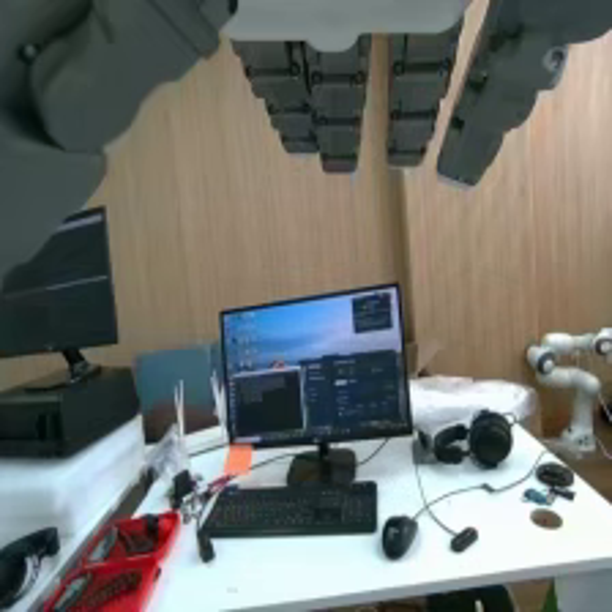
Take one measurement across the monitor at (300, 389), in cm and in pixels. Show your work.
Physical size ~ 52.6 cm
Edges: (228, 399), (404, 377)
Size in pixels = sqrt((404 - 228)**2 + (399 - 377)**2) = 177 px
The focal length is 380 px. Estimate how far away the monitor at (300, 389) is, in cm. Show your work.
Distance from the camera = focal length * physical size / size in pixels = 380 * 52.6 / 177 = 112.9 cm
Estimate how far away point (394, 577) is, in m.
0.737
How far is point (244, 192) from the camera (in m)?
2.840
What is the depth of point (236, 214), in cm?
284.9
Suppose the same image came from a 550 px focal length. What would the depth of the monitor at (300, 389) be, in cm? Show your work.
Distance from the camera = focal length * physical size / size in pixels = 550 * 52.6 / 177 = 163.4 cm
